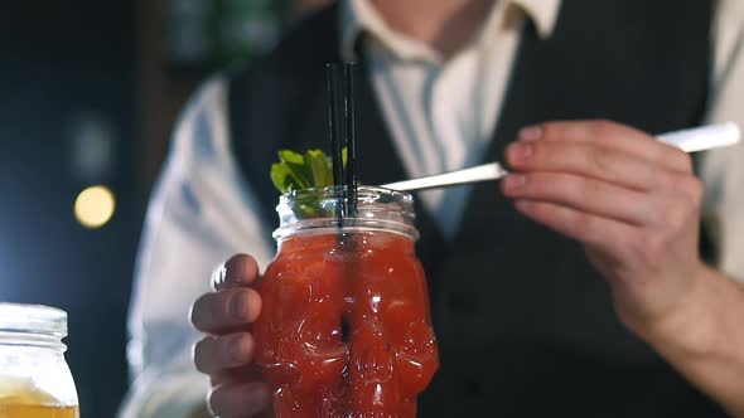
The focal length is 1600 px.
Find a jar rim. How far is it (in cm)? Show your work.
Position in the image: (331, 205)
Edges: (276, 212), (414, 210)
Apparent size = √((414 - 276)² + (212 - 210)²) = 138 px
Real size ≈ 6.8 cm
Depth = focal length × real size / apparent size = 1600 × 6.8 / 138 = 78.8 cm
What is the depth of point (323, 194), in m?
0.788
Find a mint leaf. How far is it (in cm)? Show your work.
Position in the image: (303, 170)
Edges: (271, 175), (346, 163)
Apparent size = √((346 - 271)² + (175 - 163)²) = 76 px
Real size ≈ 3.9 cm
Depth = focal length × real size / apparent size = 1600 × 3.9 / 76 = 82.1 cm
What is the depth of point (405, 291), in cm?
79.2
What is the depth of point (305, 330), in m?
0.787
